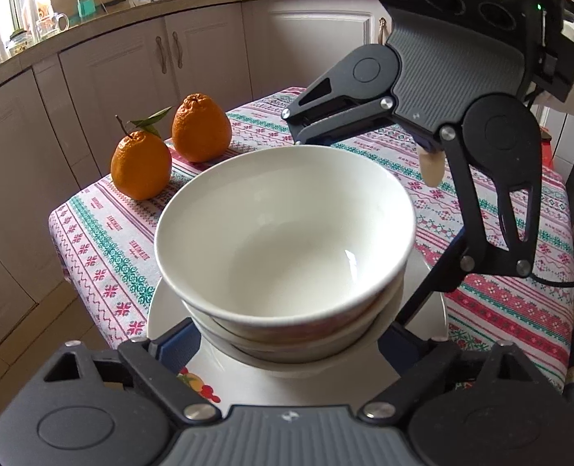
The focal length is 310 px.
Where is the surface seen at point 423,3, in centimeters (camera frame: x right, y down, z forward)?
(6.6, -11.5, 10.7)

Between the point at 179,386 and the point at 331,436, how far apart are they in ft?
0.133

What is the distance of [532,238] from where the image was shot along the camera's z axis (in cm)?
10.6

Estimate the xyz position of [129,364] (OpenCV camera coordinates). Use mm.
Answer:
(-47, 39, 76)

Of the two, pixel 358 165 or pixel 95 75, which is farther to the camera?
pixel 95 75

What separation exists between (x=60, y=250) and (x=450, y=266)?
15.71 inches

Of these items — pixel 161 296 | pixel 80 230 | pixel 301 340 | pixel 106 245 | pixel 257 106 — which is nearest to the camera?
pixel 301 340

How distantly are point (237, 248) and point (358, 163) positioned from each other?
0.076m

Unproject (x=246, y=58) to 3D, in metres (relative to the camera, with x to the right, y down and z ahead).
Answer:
(-0.175, -0.759, 1.163)

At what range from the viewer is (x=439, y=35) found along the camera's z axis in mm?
123

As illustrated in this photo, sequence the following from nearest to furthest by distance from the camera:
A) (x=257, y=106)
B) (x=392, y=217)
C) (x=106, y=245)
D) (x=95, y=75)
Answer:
1. (x=392, y=217)
2. (x=106, y=245)
3. (x=257, y=106)
4. (x=95, y=75)

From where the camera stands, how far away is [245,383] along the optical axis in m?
0.161

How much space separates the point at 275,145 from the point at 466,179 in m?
0.332

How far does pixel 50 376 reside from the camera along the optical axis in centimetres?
6.1

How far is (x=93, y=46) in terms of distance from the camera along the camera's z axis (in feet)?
2.136

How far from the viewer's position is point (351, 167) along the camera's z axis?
0.150 m

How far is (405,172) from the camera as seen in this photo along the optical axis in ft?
1.166

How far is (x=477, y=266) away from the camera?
122 mm

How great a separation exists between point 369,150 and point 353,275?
295 millimetres

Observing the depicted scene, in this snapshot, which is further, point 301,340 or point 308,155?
point 308,155

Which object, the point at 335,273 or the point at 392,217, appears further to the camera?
the point at 335,273

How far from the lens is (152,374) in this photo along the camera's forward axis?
0.072 metres

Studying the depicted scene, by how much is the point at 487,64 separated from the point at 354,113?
0.271ft
